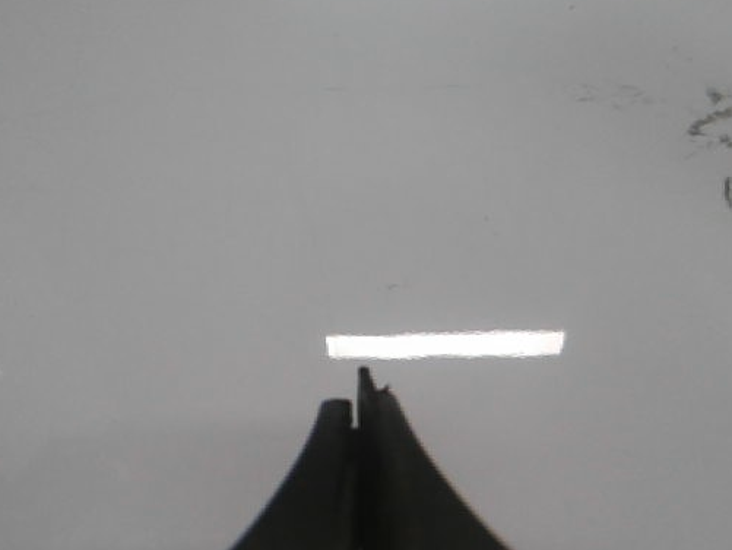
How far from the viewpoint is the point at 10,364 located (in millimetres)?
339

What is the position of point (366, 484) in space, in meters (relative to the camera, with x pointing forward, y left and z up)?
(0.090, 0.000, -0.026)

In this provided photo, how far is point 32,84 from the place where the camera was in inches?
13.84

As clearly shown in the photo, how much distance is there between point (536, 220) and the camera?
1.073ft

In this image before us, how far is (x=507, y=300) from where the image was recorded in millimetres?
324

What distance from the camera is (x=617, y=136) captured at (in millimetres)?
329

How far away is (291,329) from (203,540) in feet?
0.323

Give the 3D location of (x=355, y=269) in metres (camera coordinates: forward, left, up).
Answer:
(0.331, 0.005, 0.002)

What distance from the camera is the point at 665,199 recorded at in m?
0.324

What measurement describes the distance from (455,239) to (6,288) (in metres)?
0.216

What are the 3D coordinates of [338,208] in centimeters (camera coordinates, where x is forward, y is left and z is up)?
(33.6, 1.3, 3.1)

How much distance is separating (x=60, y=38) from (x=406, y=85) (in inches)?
6.85

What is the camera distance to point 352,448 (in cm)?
9.6

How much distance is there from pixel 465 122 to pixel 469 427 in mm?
140

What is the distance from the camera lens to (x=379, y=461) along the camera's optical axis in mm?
92

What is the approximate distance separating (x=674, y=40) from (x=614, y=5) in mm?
32

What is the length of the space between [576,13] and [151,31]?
0.674 feet

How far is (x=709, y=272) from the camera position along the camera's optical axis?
318mm
